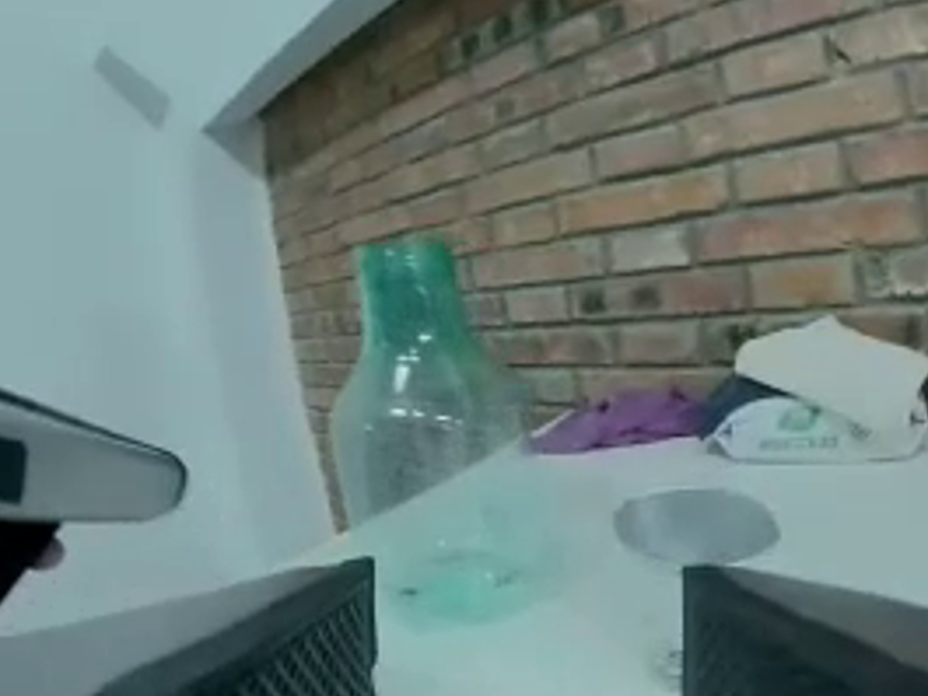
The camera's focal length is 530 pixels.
The estimated width of the bottle is 12cm.
The bottle is at a depth of 30cm.
